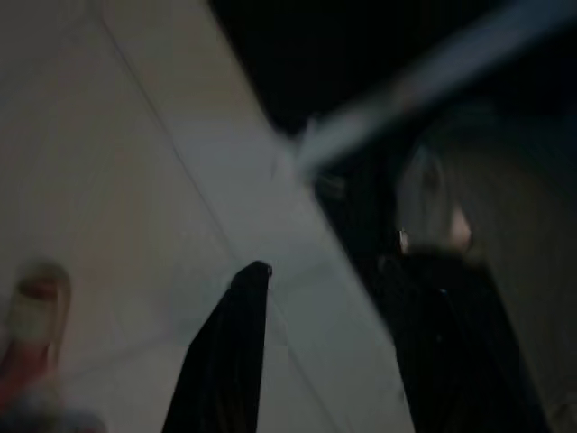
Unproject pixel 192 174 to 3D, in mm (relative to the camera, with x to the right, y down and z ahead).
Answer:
(-176, -73, 649)

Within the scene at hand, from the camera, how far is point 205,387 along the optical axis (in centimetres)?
6.4

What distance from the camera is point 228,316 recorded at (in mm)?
80

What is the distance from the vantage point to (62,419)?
85.4 cm

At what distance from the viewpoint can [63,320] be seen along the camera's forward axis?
2.595 feet

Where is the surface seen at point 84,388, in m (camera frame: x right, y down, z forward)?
(-0.480, 0.398, 0.842)

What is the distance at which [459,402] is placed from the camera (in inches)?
2.56

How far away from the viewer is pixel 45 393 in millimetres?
852

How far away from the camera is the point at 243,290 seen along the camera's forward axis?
0.296 feet

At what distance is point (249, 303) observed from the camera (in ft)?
0.282

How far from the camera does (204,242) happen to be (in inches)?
26.25
